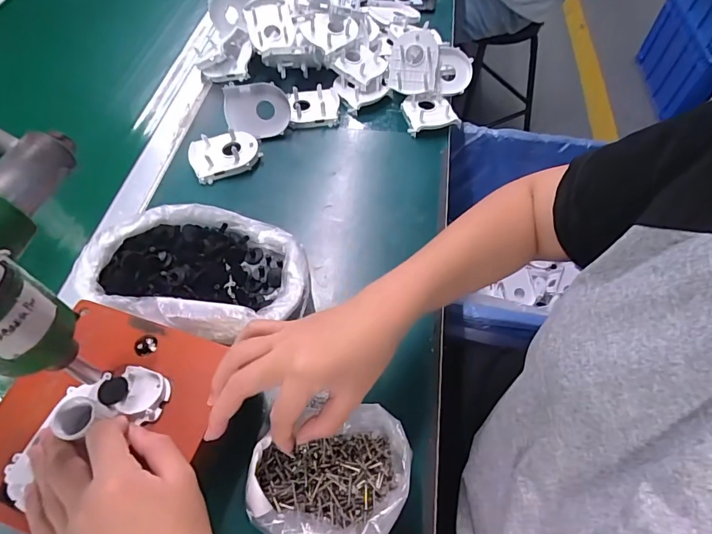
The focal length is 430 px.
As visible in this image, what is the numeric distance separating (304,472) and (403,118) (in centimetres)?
45.6

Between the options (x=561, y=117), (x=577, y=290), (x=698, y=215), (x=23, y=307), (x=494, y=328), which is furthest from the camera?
(x=561, y=117)

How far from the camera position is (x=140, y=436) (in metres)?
0.29

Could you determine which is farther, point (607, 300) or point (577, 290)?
point (577, 290)

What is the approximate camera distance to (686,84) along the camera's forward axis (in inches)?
53.86

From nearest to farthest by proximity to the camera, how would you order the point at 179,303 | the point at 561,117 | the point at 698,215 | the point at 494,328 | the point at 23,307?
the point at 23,307, the point at 698,215, the point at 179,303, the point at 494,328, the point at 561,117

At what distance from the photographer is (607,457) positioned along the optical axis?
9.94 inches

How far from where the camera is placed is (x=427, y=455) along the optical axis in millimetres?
361

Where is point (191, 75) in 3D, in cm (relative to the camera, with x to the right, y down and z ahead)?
(-23.8, -27.6, 62.4)

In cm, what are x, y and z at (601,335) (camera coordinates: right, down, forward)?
(15.3, 4.3, 26.2)

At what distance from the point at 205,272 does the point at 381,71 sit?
1.226ft

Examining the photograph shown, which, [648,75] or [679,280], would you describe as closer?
[679,280]

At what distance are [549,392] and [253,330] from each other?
21.3cm

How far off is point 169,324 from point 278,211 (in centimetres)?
18.7

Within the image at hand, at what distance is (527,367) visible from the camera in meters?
0.32

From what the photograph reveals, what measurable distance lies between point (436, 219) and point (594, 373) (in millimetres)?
264

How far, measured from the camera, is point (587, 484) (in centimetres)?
26.4

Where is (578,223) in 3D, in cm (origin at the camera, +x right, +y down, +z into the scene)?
(16.7, -3.3, 31.7)

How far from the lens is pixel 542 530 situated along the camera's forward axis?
28.3 centimetres

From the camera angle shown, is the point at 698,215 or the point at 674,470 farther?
the point at 698,215

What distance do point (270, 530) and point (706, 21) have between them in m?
1.69

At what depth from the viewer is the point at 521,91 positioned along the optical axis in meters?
1.57

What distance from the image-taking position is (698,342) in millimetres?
214
